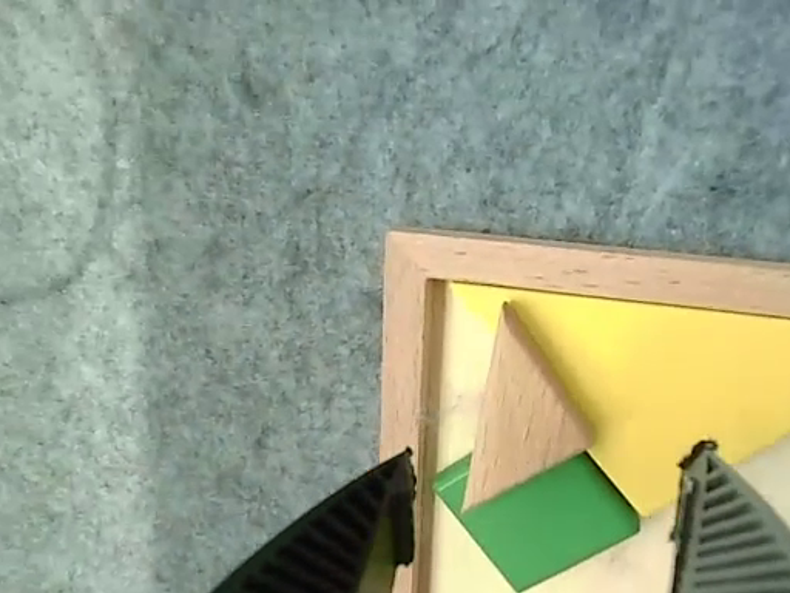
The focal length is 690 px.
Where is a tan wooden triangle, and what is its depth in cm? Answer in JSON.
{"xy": [523, 419], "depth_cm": 15.3}
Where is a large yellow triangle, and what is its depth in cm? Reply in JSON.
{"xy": [716, 372], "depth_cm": 14.2}
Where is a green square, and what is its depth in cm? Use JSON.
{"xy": [546, 524], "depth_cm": 16.2}
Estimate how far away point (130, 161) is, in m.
0.162
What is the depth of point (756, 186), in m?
0.137
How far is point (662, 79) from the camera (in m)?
0.134
